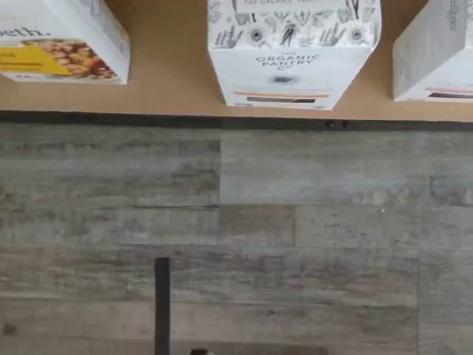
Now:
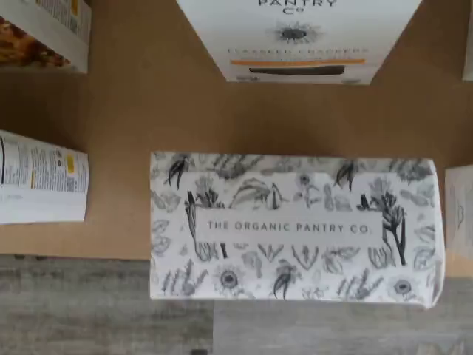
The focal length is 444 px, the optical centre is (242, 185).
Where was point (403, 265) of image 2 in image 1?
[357, 19]
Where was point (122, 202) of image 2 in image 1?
[155, 70]
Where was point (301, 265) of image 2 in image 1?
[299, 23]
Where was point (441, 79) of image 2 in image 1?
out of view
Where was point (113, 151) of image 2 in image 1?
[148, 32]
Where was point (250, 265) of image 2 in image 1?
[269, 25]
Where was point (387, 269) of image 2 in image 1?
[348, 22]
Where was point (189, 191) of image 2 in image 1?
out of view
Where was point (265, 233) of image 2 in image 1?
[278, 5]
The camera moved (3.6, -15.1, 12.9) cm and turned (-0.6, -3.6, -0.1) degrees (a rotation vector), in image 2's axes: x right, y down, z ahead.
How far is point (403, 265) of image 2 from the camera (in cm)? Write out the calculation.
In image 1: (357, 19)
Lens distortion: small
With the camera's turn undone = (357, 19) rotated by (0.6, 3.6, 0.1) degrees = (388, 11)
Parallax in y = 11 − 265 = -254 px
Pixels from centre = 11 − 185 = -174 px
Depth = (focal length × move down − pixels from centre × move ahead) ÷ parallax = (444 × (-15.1) − (-174) × 12.9) ÷ (-254) = (-6704.4 − (-2244.6)) ÷ (-254) = -4459.8 ÷ (-254) = 17.6 cm
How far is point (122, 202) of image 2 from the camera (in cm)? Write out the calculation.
In image 1: (155, 70)
Lens distortion: small
With the camera's turn undone = (155, 70) rotated by (0.6, 3.6, 0.1) degrees = (184, 66)
Parallax in y = 66 − 202 = -136 px
Pixels from centre = 66 − 185 = -119 px
Depth = (focal length × move down − pixels from centre × move ahead) ÷ parallax = (444 × (-15.1) − (-119) × 12.9) ÷ (-136) = (-6704.4 − (-1535.1)) ÷ (-136) = -5169.3 ÷ (-136) = 38.0 cm
